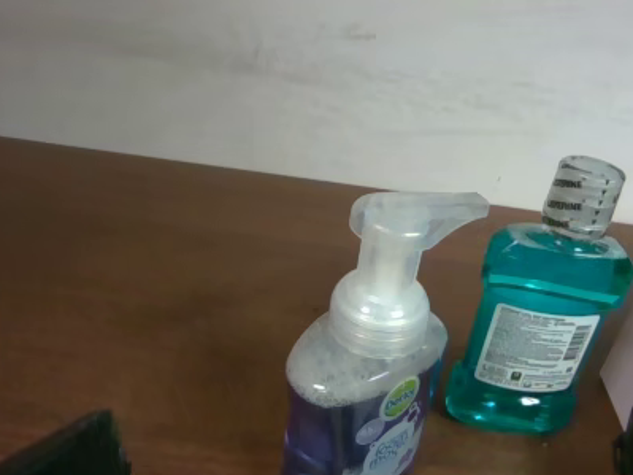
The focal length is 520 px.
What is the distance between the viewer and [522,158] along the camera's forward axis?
57.6 cm

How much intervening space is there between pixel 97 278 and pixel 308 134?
11.25 inches

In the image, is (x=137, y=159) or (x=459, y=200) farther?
(x=137, y=159)

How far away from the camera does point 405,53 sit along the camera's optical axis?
54.4 cm

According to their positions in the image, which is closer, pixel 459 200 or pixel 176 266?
pixel 459 200

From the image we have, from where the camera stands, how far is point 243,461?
0.284 meters

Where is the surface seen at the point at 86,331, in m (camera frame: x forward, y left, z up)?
(0.371, 0.156, -0.065)

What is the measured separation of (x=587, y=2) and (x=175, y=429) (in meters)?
0.528

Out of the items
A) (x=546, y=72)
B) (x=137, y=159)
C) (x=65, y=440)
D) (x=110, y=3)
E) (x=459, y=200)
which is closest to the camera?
(x=65, y=440)

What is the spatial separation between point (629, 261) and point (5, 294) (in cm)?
41.6

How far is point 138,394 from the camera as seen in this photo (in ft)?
1.058

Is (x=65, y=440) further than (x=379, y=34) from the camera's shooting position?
No

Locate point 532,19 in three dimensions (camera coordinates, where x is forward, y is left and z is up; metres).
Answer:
(0.507, -0.220, 0.222)

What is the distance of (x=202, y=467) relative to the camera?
27.9 cm

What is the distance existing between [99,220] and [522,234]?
1.303 feet

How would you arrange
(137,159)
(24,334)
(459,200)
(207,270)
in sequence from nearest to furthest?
(459,200) < (24,334) < (207,270) < (137,159)

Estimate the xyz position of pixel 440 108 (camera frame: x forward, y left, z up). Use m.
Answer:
(0.565, -0.138, 0.143)

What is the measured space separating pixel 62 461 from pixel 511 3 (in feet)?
1.814

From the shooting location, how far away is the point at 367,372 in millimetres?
203

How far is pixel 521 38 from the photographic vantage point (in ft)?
1.698

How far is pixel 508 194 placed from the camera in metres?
0.600

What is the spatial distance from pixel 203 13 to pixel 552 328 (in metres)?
0.477

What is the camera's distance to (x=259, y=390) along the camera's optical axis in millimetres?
331
